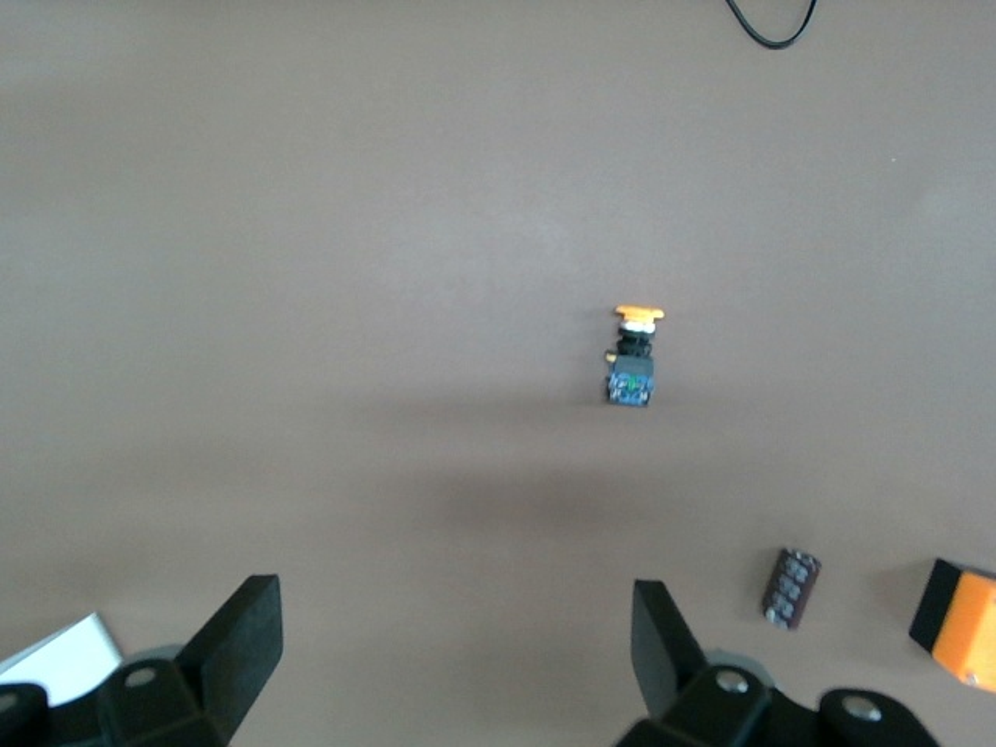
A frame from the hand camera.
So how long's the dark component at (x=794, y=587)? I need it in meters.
about 0.066 m
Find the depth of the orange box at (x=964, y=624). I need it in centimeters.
about 47.6 cm
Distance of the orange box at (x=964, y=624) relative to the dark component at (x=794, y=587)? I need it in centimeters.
about 12.8 cm
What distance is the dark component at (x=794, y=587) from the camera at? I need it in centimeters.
about 50.1 cm
